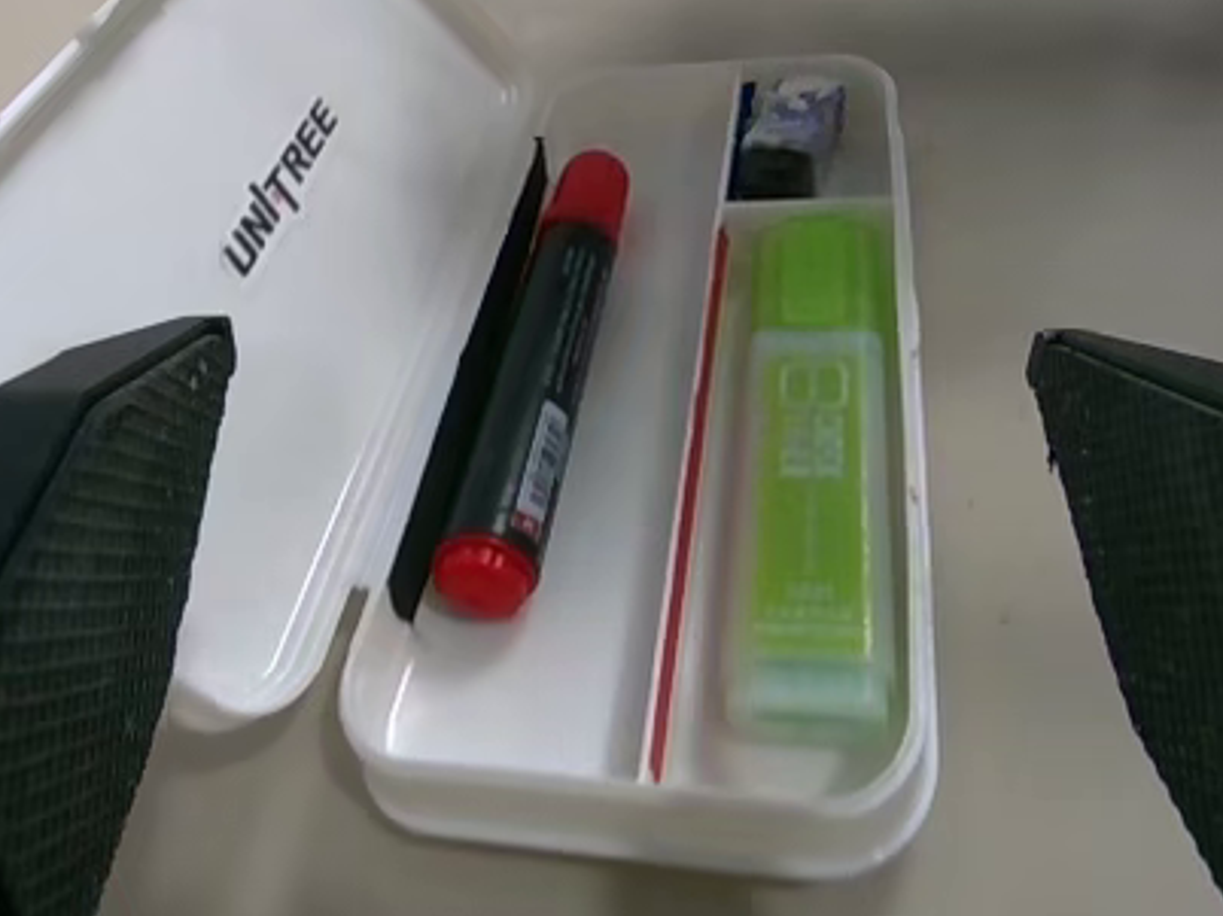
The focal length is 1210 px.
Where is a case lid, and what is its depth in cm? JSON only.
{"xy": [275, 144], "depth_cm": 24.0}
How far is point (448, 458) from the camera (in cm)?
22.8
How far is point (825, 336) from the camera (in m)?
0.229
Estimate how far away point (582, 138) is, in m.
0.305
